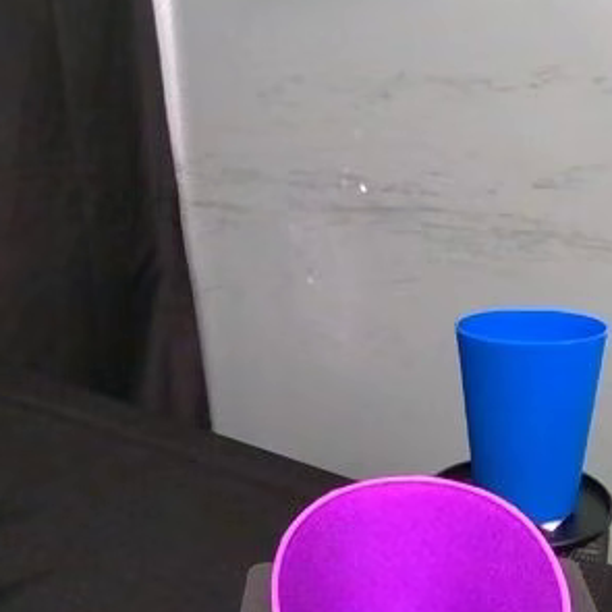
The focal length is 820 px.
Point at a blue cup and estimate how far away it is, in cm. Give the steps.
Position in the image: (532, 362)
Opposite edges: (467, 416), (592, 416)
Apparent span = 592 - 467 = 125 px
Actual span ≈ 5.1 cm
Depth = focal length × actual span / apparent span = 820 × 5.1 / 125 = 33.5 cm
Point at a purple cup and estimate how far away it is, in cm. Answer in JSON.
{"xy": [422, 604], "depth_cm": 16.9}
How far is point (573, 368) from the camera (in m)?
0.32
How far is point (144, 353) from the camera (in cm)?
109.4
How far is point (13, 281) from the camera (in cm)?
92.5
